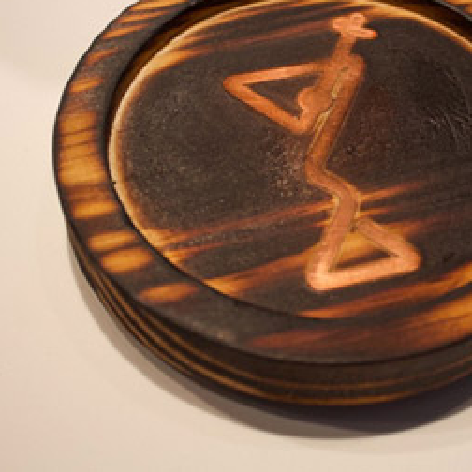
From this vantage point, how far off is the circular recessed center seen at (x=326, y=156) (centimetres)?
~30.4 cm.

